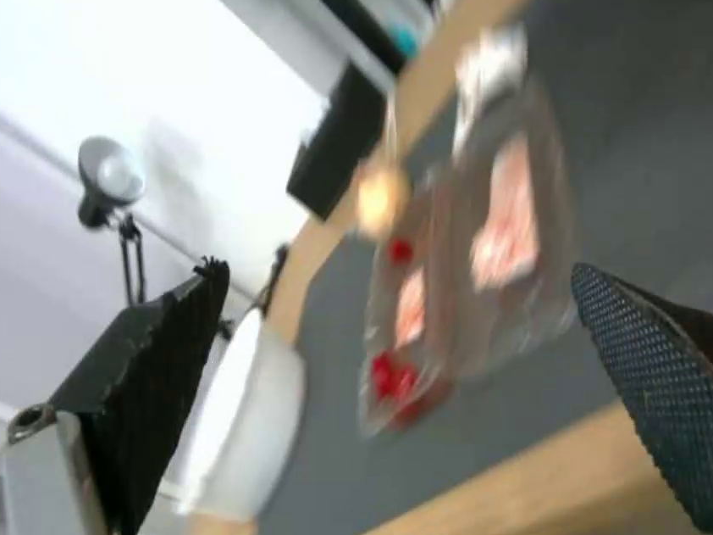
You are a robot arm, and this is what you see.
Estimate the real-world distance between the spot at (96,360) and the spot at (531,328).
28.7cm.
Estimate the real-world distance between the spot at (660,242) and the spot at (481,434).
15.1cm.
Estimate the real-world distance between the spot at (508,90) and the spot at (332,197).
42.6cm.
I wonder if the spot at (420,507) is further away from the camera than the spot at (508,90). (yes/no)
No.
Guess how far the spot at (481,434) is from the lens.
29.9cm.
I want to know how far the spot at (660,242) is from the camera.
25.1cm.
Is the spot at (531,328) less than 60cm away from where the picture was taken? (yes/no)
Yes.
